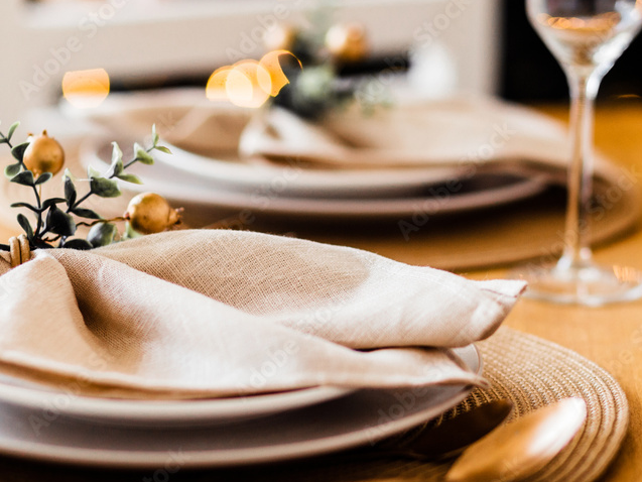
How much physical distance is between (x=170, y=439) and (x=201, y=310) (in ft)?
0.22

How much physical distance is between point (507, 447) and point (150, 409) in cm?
16

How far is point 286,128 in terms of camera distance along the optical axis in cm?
100

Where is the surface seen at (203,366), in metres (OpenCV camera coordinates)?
(-0.05, 0.06, 0.48)

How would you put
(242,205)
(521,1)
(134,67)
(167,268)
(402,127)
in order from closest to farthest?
(167,268), (242,205), (402,127), (134,67), (521,1)

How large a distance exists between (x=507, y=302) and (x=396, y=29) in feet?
6.45

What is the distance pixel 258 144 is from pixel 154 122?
0.17 m

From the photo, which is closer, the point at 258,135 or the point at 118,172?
the point at 118,172

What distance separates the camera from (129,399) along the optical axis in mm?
461

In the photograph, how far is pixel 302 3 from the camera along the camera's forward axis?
2.29m

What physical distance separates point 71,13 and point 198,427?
5.77 feet

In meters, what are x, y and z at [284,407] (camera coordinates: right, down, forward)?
(-0.02, 0.07, 0.46)

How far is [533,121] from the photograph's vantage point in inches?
43.8

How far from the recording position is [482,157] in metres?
0.93

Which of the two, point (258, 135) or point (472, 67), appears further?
point (472, 67)

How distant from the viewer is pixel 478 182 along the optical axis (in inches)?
40.4

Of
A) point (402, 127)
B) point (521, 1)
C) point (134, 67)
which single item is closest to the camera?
point (402, 127)

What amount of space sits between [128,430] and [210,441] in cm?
4

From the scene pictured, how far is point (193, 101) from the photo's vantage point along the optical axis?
1.14m

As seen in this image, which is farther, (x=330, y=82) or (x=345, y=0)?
(x=345, y=0)

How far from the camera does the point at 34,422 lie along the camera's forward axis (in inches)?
19.5

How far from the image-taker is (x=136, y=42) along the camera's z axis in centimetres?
215

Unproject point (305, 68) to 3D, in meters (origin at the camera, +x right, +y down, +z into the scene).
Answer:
(-0.02, -0.18, 1.09)
